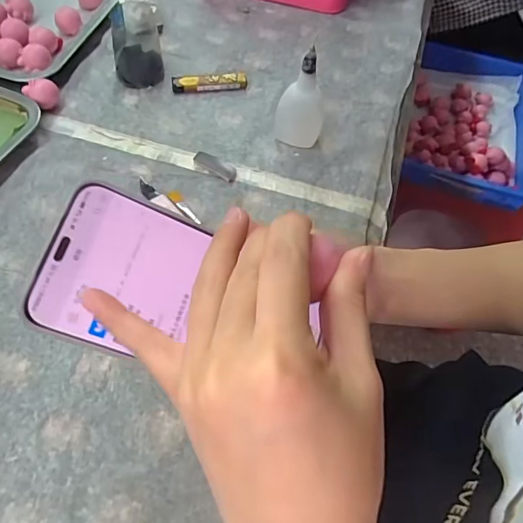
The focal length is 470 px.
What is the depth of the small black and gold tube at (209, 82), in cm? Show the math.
Edge pixels: (171, 85), (248, 80)
True span ≈ 8.2 cm
Apparent span = √((248 - 171)² + (85 - 80)²) = 77 px
Depth = focal length × true span / apparent span = 470 × 8.2 / 77 = 50.1 cm
